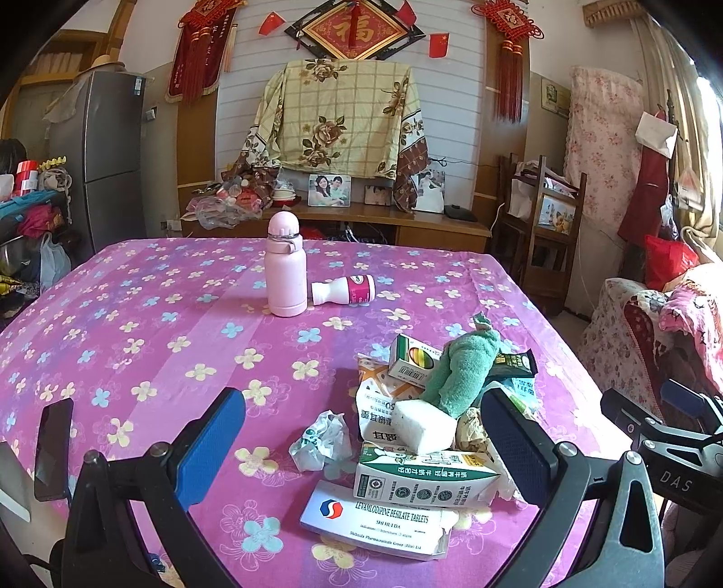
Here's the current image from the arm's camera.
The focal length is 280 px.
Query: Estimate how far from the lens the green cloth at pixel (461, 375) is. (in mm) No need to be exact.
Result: about 259 millimetres
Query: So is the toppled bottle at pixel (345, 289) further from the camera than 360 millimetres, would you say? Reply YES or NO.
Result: YES
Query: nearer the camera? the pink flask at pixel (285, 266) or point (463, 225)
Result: the pink flask at pixel (285, 266)
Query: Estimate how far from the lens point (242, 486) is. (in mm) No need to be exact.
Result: about 204 millimetres
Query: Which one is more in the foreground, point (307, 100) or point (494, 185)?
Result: point (307, 100)
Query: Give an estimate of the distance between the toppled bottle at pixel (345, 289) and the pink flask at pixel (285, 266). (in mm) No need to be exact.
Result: about 116 millimetres
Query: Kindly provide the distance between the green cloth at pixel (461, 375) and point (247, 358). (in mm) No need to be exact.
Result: about 276 millimetres
